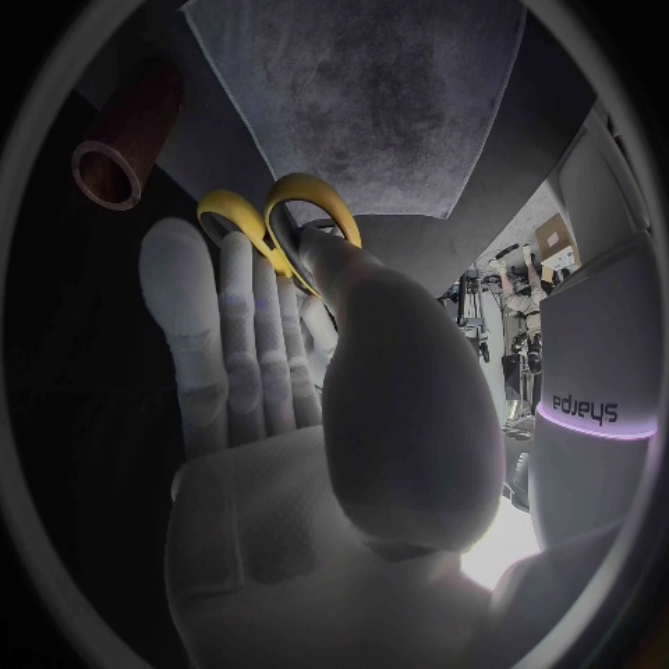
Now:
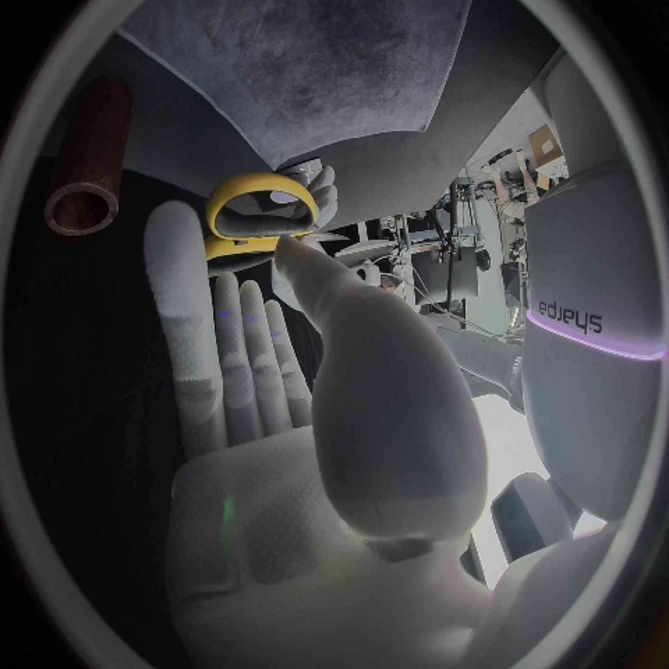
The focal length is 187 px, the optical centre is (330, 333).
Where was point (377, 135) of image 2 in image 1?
[400, 216]
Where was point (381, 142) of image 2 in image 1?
[403, 224]
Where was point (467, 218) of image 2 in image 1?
[472, 309]
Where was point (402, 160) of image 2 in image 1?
[420, 245]
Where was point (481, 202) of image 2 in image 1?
[486, 295]
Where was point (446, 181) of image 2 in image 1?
[459, 271]
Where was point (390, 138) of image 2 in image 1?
[413, 221]
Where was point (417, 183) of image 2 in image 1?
[431, 270]
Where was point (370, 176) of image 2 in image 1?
[387, 256]
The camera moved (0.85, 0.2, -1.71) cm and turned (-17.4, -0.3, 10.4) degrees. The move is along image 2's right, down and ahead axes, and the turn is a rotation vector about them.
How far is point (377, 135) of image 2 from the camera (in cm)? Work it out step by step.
Match in image 1: (400, 216)
Lens distortion: too large to triangulate
Depth by eye: about 25.6 cm
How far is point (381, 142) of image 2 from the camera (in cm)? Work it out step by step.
Match in image 1: (403, 224)
Lens distortion: too large to triangulate
Depth by eye: about 27.5 cm
